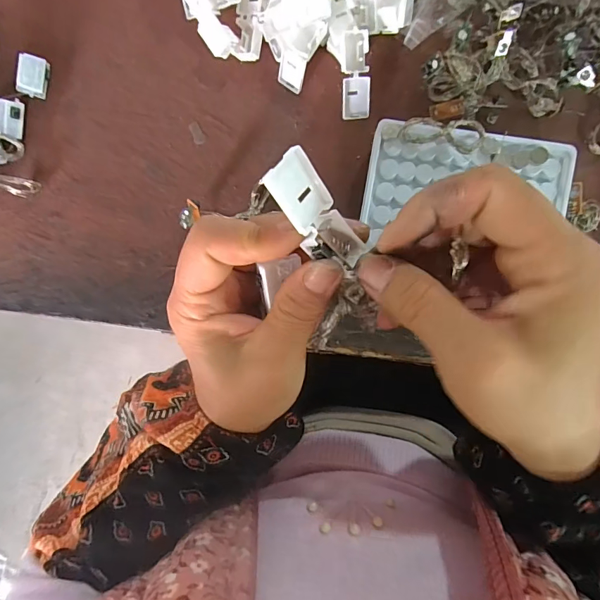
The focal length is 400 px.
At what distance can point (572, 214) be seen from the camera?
26.8cm

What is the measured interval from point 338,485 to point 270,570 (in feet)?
0.325

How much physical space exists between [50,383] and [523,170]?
1.191m

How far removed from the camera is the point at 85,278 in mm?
318

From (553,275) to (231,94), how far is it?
27.1 centimetres

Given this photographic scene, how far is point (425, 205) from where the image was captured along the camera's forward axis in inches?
5.64

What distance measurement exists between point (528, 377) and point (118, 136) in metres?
0.325

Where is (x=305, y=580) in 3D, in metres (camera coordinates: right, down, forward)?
(0.003, 0.146, 0.208)

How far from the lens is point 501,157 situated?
10.33 inches

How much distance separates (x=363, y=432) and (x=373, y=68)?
29.3 centimetres

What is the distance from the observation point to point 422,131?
262mm

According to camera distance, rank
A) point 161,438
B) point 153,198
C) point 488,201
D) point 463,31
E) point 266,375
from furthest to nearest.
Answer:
point 153,198 → point 463,31 → point 161,438 → point 266,375 → point 488,201

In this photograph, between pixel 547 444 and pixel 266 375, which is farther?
pixel 266 375

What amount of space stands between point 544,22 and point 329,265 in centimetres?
25.1

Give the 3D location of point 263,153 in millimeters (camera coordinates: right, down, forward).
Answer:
(-28, -112, 308)

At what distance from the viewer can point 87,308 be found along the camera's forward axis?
322 millimetres

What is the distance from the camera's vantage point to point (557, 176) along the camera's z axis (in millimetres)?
266

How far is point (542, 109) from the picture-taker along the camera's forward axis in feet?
0.901

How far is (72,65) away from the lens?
317mm

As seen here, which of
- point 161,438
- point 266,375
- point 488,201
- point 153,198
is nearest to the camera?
point 488,201

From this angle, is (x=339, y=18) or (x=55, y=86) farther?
(x=55, y=86)

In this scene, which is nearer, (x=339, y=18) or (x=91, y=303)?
(x=339, y=18)

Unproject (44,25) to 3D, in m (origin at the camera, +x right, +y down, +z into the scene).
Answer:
(-0.202, -0.217, 0.316)
